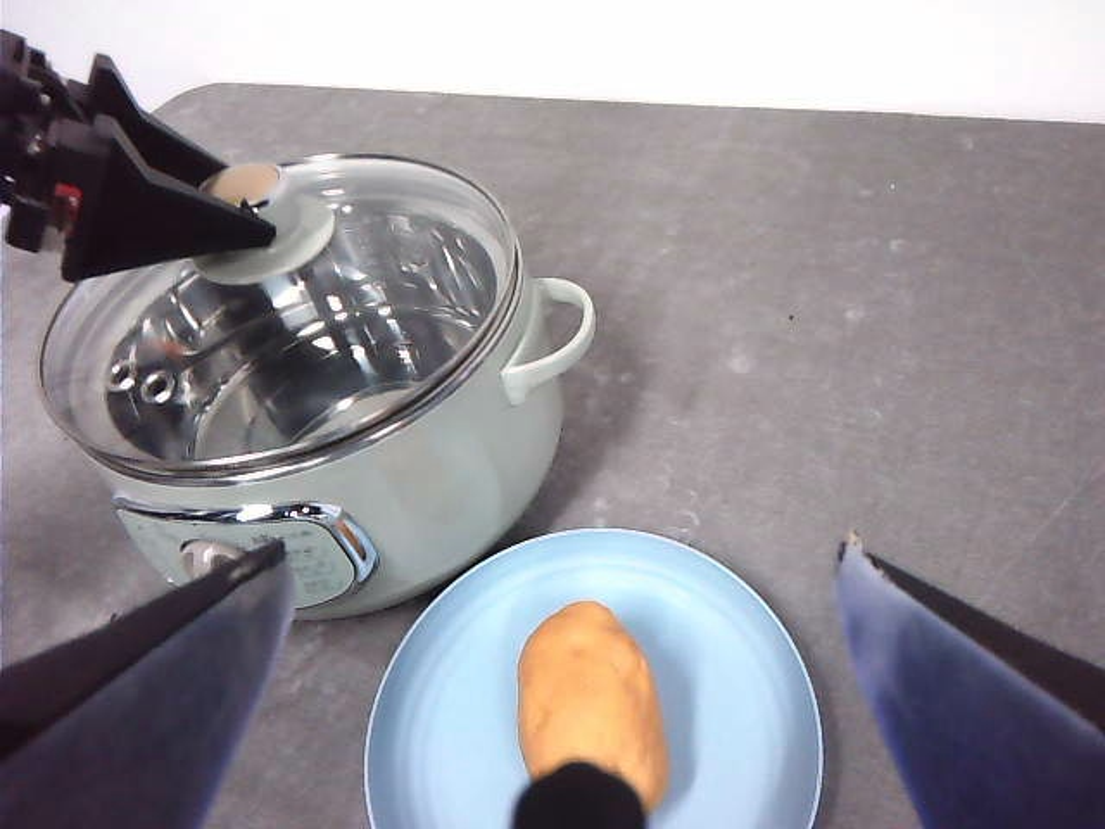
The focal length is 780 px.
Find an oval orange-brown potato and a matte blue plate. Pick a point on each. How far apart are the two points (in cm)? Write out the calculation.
Oval orange-brown potato: pixel (589, 700), depth ≈ 31.5 cm
Matte blue plate: pixel (442, 759), depth ≈ 36.2 cm
Gap across the image ≈ 8.0 cm
Depth gap = 36.2 - 31.5 = 4.7 cm
Total distance = √(gap across the image² + depth gap²) = √(8.0² + 4.7²) = 9.3 cm
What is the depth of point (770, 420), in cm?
47.6
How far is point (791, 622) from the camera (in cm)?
38.9
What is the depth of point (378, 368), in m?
0.494
